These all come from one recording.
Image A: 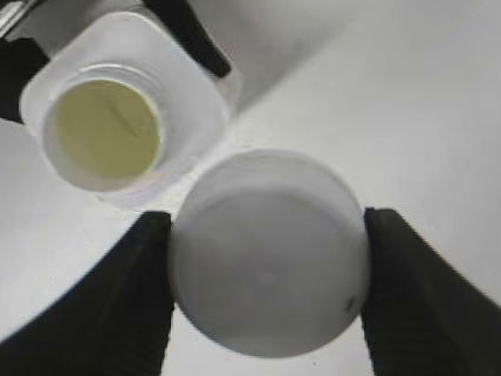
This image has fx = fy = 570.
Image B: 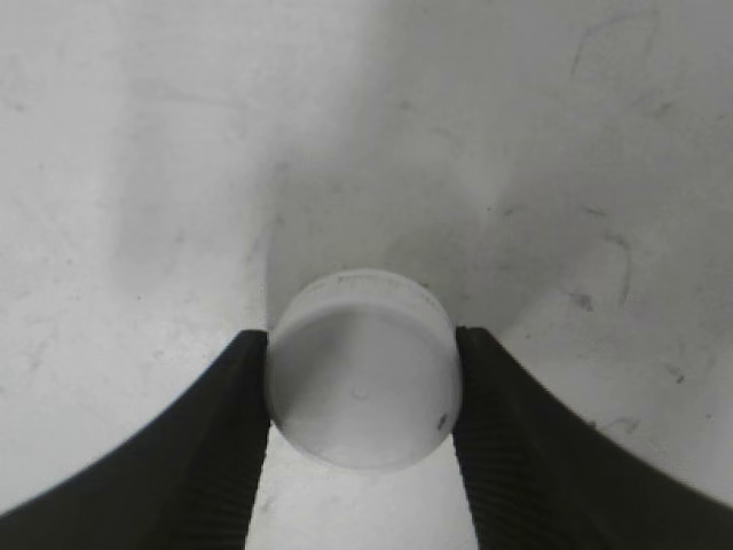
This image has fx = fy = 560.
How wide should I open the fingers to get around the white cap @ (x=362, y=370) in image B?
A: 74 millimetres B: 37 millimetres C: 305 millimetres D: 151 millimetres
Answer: B
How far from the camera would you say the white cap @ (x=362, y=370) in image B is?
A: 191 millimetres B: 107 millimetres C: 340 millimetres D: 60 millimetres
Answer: B
